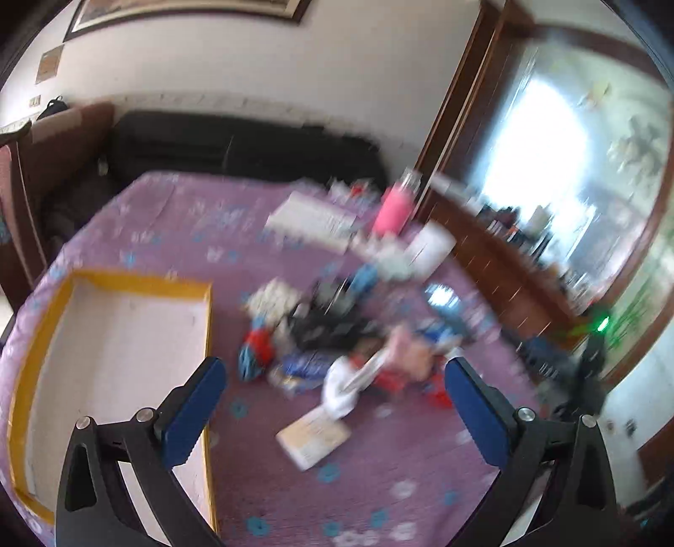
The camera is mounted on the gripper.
> Give me the range from the camera to point column 325, row 323. [centimeters] Number only.
29.9
> Compared with point column 253, row 438, is point column 146, row 315 closer to the camera? Write 1 for yes and 0 for no.
0
> distance from camera to point column 135, row 407? [centimeters] Number only.
18.7
> What's the straight distance from point column 186, row 108 over to point column 480, row 276? [centimeters] Number only.
198.8
> Checking: how far is point column 480, row 276 from my camera right now? [centimeters] Number only.
108.5
> how much farther is point column 186, row 108 compared to point column 255, row 197
[centimeters] Number only.
55.1
> What distance is there between point column 146, row 315 and point column 325, row 323? [centimeters] Number only.
23.8
> If you measured straight from point column 255, row 197 to point column 253, row 438 with a ruler, what would you get? [centimeters] Number only.
58.3
